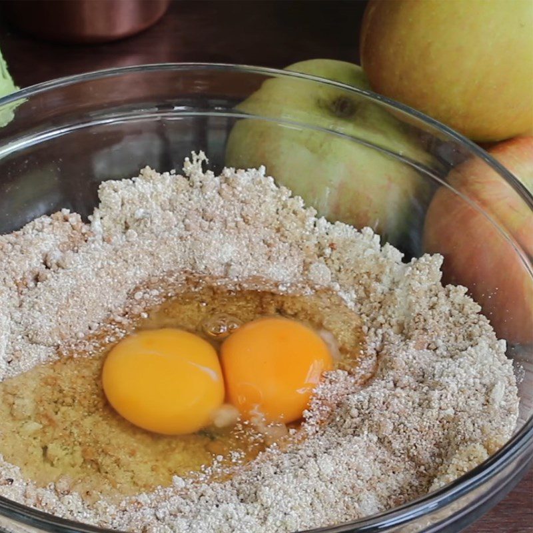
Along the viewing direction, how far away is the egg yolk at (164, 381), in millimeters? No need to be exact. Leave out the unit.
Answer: 397
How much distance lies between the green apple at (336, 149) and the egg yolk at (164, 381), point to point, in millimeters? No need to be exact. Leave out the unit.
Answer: 111
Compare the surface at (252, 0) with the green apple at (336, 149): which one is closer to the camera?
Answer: green apple at (336, 149)
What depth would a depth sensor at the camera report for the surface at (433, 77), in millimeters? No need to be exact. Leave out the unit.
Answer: 438
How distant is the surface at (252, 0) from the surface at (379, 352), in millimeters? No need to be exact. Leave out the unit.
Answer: 225
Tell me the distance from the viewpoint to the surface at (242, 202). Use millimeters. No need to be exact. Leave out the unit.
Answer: 448
